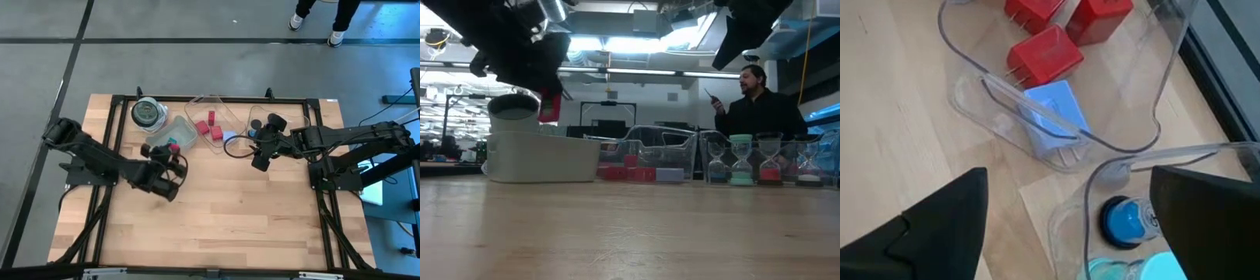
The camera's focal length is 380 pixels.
distance from fingertips to the pale-blue rectangle at (1050, 113) ... 5.4 in
